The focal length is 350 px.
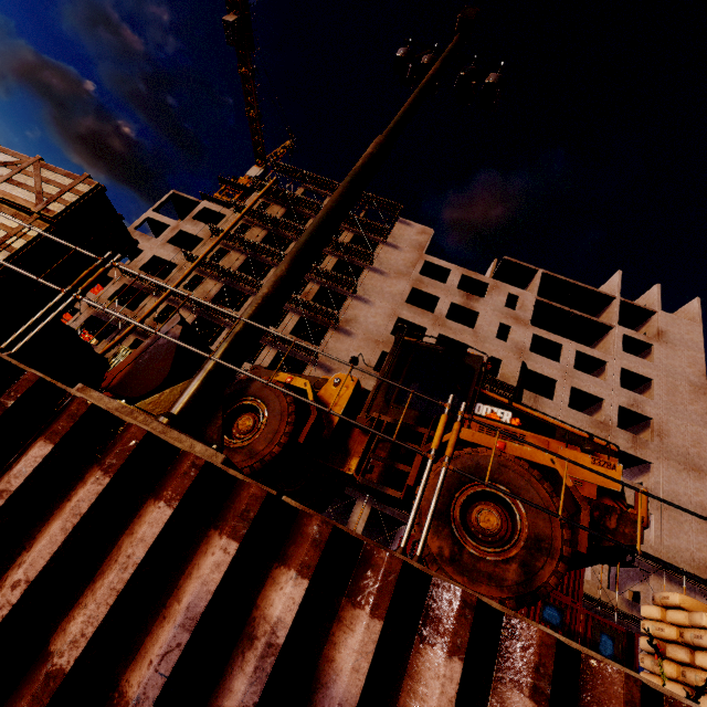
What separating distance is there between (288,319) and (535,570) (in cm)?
2924

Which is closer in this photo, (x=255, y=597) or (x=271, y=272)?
(x=255, y=597)

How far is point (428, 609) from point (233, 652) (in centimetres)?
121

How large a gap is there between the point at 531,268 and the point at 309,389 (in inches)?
1493

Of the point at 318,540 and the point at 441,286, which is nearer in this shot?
the point at 318,540

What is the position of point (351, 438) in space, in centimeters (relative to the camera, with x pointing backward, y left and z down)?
(-671, 3, 160)

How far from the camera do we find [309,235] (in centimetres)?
467

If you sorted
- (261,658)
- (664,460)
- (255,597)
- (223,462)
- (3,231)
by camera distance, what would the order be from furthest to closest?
(664,460)
(3,231)
(223,462)
(255,597)
(261,658)

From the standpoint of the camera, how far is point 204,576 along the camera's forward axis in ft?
7.13

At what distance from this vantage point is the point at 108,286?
32.1 m

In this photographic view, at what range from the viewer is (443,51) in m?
8.55

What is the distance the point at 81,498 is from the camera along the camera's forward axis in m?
2.33

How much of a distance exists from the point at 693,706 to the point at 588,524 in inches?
89.5

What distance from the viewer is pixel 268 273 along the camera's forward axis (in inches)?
1345

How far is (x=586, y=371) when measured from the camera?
34.8m

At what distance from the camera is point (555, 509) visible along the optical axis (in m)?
4.41

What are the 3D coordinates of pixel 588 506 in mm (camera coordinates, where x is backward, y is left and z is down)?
(-4508, -2993, 1951)

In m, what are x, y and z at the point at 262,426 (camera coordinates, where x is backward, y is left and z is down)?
(-5.96, 1.54, 1.24)

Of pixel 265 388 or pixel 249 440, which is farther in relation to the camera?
pixel 265 388

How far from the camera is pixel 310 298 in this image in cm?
3300

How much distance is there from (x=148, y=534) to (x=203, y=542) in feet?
1.14

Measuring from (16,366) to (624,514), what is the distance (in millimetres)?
6900

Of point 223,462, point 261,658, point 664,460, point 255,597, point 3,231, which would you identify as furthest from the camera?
point 664,460
